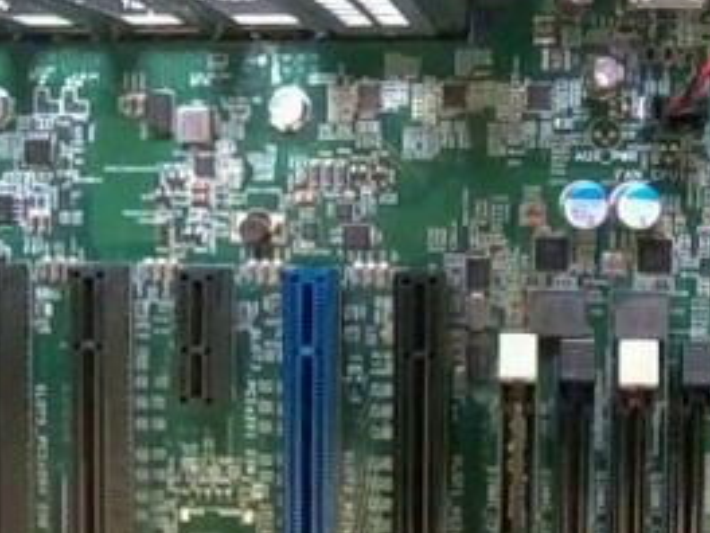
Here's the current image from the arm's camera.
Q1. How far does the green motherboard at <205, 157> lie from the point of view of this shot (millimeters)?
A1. It's roughly 205 millimeters from the lens.

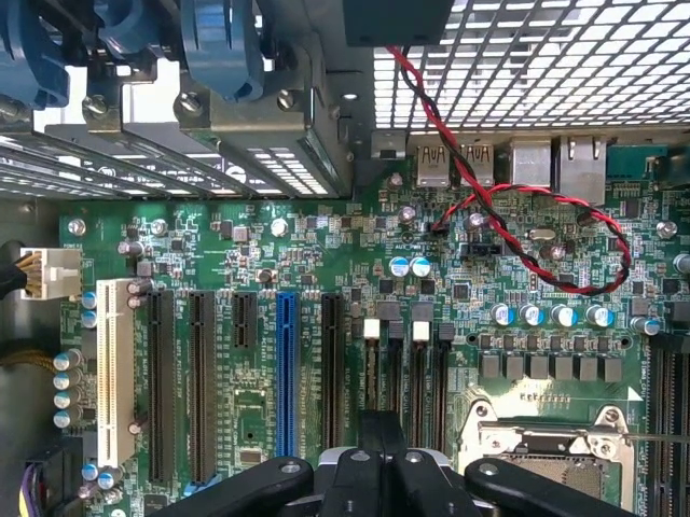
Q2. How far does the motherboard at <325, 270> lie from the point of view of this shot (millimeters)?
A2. It's roughly 197 millimeters from the lens.

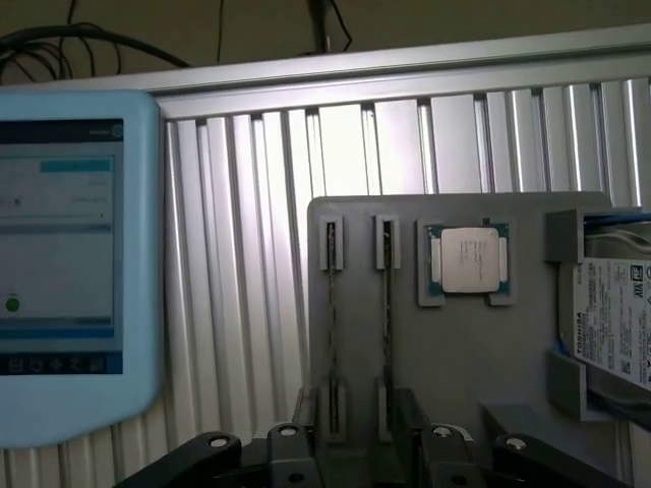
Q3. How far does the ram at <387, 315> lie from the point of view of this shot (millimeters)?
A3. It's roughly 267 millimeters from the lens.

